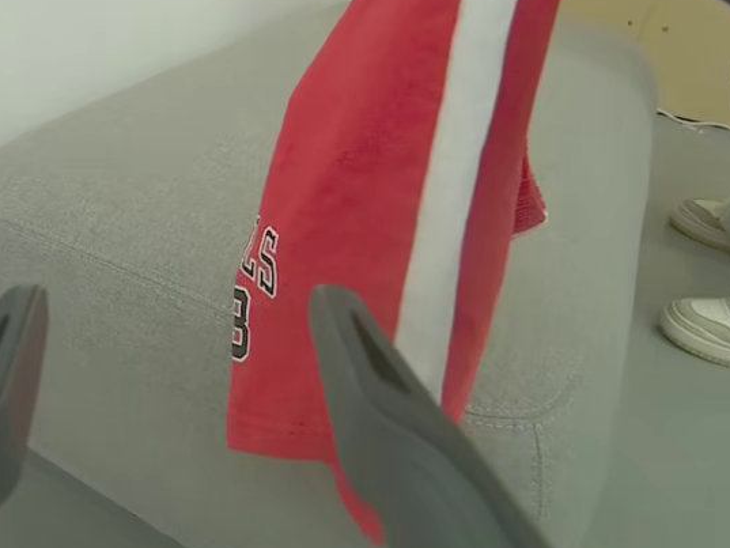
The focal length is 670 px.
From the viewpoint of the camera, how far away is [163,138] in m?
0.571

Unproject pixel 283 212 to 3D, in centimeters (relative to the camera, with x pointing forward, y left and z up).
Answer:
(25.2, 3.0, 2.3)

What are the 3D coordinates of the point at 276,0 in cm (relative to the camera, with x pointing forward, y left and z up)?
(119.7, 15.4, 50.5)

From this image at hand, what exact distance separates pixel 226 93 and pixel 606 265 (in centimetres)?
38.6

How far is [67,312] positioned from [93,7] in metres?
0.454

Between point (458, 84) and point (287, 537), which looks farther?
point (287, 537)

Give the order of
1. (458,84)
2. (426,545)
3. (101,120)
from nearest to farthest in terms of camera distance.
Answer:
(426,545) → (458,84) → (101,120)

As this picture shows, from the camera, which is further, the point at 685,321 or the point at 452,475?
the point at 685,321

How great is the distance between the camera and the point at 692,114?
202.4 centimetres

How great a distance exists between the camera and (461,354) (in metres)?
0.248

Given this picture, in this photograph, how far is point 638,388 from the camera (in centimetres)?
100.0

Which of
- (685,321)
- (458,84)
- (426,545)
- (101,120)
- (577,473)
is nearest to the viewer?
(426,545)

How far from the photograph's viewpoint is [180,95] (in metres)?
0.667

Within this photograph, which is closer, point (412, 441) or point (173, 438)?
point (412, 441)

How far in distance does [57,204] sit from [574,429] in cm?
38.9

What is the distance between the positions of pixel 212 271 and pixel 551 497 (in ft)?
0.805

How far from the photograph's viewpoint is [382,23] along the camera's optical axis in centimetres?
22.8

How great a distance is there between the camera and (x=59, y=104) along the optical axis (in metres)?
0.742

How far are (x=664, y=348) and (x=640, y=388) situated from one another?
0.400 feet

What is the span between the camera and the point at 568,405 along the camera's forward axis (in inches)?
17.54

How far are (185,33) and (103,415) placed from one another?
663 millimetres

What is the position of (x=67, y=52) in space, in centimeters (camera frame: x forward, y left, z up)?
(72.4, 34.7, 26.4)

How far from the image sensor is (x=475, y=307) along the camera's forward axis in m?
0.243
